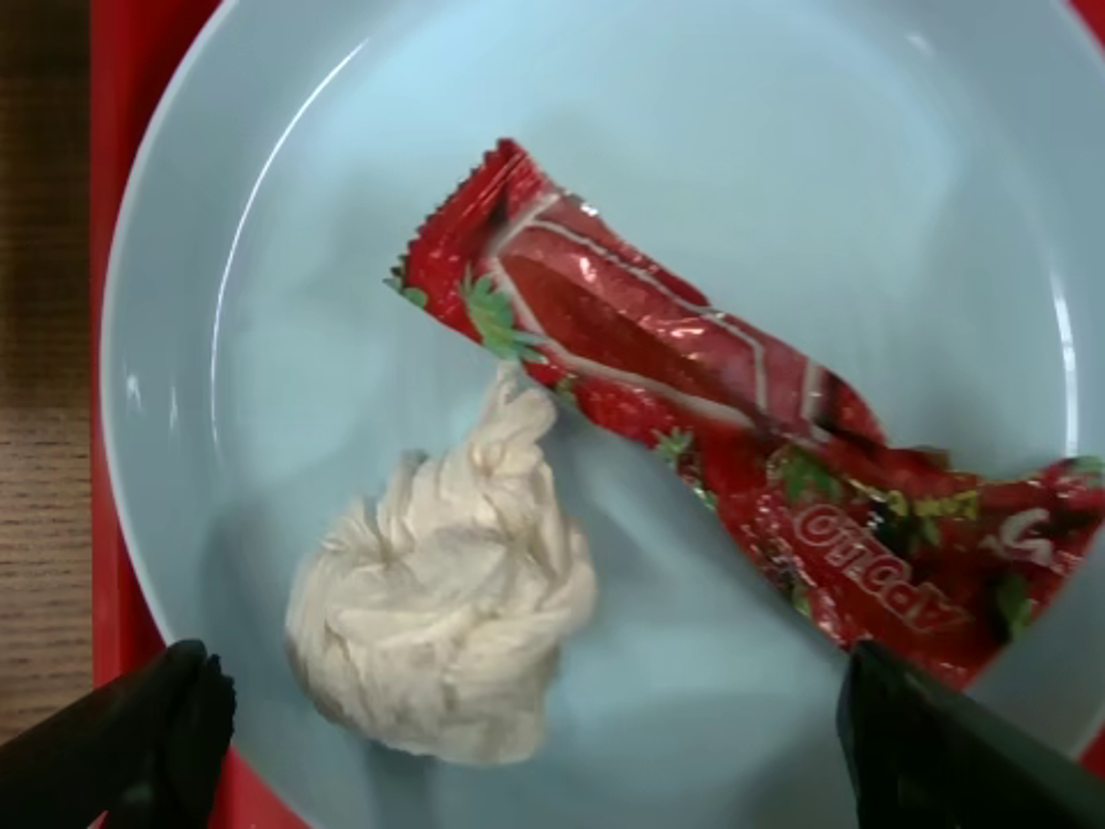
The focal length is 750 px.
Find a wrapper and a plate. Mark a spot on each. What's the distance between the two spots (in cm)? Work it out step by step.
Wrapper: at (719, 392), depth: about 11.5 cm
Plate: at (258, 279), depth: about 12.0 cm
Offset in the image plane: about 7.5 cm
Depth offset = 12.0 - 11.5 = 0.5 cm
Distance = sqrt(offset in the image plane^2 + depth offset^2) = sqrt(7.5^2 + 0.5^2) = 7.5 cm
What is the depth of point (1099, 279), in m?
0.136
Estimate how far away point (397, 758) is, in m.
0.125
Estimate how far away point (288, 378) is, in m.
0.123
